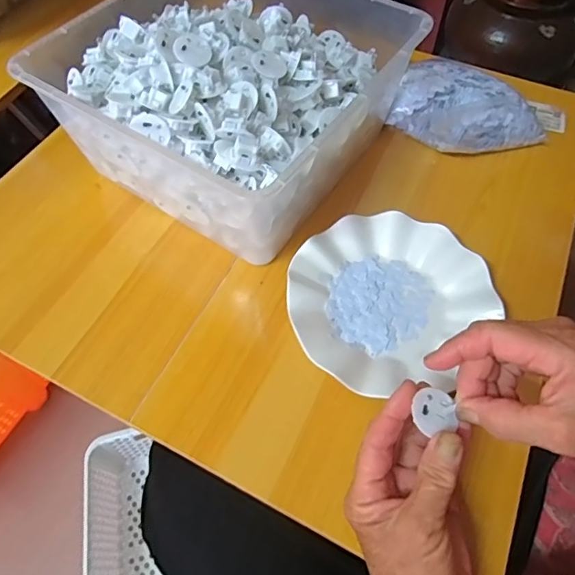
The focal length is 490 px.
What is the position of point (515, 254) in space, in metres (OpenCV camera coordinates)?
(0.248, -0.037, 0.531)

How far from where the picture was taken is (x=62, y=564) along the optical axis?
1104mm

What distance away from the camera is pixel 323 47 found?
491 mm

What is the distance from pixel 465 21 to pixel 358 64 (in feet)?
2.55

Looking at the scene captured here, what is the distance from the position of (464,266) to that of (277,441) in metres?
0.23

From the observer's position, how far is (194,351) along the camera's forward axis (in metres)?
0.43

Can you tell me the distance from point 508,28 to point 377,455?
1060 millimetres

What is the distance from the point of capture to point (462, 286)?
0.46 metres

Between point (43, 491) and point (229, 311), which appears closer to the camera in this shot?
point (229, 311)

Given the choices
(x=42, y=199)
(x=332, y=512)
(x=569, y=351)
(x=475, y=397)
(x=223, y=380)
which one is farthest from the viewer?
(x=42, y=199)

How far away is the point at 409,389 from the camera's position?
0.34m

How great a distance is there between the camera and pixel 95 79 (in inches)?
18.03

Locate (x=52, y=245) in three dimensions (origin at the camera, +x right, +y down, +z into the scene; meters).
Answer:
(-0.237, -0.043, 0.496)

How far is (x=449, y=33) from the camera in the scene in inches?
44.20

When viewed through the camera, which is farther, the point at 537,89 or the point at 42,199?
the point at 537,89

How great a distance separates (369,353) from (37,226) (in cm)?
36.1

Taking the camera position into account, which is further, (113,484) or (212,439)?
(113,484)

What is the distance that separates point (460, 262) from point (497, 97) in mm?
216

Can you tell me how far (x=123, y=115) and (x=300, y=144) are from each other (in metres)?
0.16

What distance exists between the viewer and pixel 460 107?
0.53m

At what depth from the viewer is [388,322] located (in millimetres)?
449

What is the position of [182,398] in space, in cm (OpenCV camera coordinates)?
(-8.5, 8.9, 41.2)

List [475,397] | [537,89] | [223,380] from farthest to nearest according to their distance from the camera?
1. [537,89]
2. [223,380]
3. [475,397]
